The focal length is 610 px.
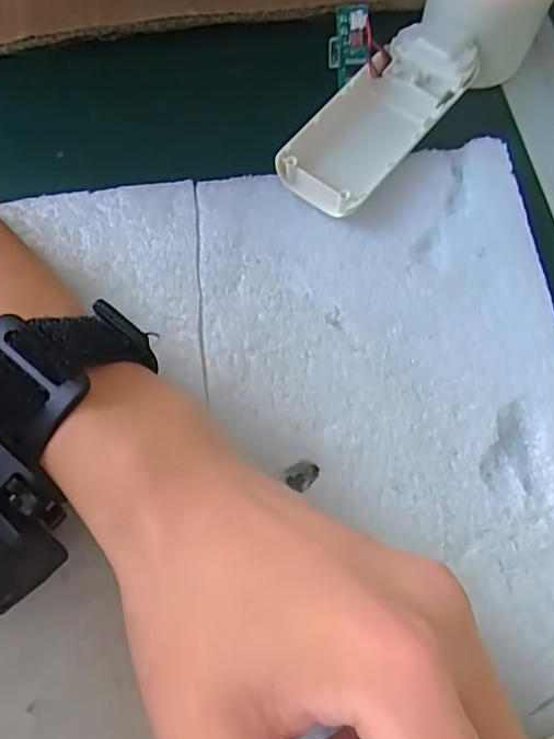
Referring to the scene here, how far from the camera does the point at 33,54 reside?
0.306 meters

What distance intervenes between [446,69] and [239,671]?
10.53 inches

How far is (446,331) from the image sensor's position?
0.251 m

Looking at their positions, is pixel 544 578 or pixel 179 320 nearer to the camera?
pixel 544 578

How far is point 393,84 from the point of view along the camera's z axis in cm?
29.0

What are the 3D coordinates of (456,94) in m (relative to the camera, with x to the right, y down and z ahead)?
(0.081, -0.125, 0.284)

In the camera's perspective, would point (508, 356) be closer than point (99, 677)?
No

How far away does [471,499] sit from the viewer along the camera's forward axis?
0.752 feet

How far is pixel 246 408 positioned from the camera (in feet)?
0.774

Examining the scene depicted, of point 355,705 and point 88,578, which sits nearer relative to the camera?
point 355,705

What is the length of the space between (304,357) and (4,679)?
15.4cm

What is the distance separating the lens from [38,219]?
0.263m

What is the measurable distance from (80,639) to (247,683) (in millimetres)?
100

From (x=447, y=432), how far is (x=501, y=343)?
4.5cm

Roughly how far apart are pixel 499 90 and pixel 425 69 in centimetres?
5.6

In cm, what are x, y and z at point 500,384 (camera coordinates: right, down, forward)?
(8.8, 0.6, 24.4)

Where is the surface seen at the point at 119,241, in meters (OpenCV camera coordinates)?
(-0.067, -0.055, 0.260)

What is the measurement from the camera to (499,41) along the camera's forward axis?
29.3 cm

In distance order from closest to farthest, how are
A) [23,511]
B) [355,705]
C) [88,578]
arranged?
[355,705], [23,511], [88,578]

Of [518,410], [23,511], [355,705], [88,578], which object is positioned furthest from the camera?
[518,410]

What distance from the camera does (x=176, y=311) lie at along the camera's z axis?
0.819 ft

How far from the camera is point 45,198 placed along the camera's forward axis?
27.0 cm

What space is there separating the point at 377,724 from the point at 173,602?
0.168 feet
